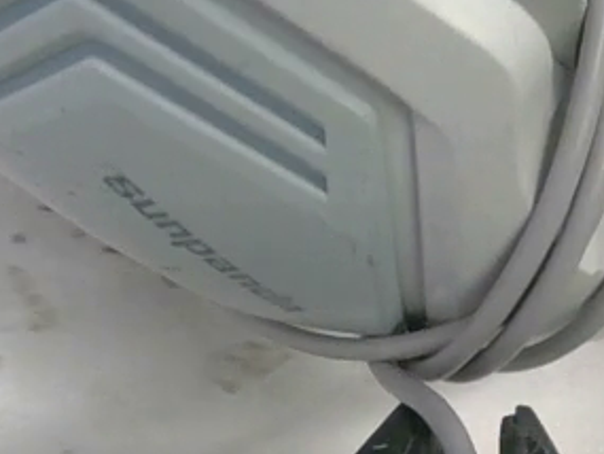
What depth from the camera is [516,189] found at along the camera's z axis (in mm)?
106

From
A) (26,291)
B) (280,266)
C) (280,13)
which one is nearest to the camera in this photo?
(280,13)

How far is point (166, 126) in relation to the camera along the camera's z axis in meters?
0.11

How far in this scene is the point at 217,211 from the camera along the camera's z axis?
0.12 meters

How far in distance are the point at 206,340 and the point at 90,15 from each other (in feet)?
0.44

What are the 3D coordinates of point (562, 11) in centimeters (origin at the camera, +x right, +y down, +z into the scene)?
(2.9, -2.4, 10.2)

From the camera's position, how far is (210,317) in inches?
9.03

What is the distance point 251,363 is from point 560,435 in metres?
0.10

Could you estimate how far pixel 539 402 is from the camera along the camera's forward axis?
263 millimetres

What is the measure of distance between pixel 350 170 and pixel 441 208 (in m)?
0.01

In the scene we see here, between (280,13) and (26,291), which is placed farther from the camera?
(26,291)

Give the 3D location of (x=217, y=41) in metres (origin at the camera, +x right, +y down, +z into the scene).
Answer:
(-0.008, -0.018, 0.098)

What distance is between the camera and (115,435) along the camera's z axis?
0.705 ft

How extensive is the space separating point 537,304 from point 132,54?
0.06m

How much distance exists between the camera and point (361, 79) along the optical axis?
99 mm

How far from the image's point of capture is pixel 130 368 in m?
0.22

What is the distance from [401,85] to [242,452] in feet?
0.48

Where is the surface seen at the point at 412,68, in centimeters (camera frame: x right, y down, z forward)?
(1.1, -1.6, 9.5)

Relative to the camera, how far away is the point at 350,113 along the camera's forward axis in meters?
0.10

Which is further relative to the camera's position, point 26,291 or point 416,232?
point 26,291

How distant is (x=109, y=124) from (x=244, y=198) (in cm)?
1.7

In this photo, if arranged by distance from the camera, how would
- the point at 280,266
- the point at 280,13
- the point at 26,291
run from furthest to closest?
the point at 26,291 > the point at 280,266 > the point at 280,13

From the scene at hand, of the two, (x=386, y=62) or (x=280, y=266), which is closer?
(x=386, y=62)
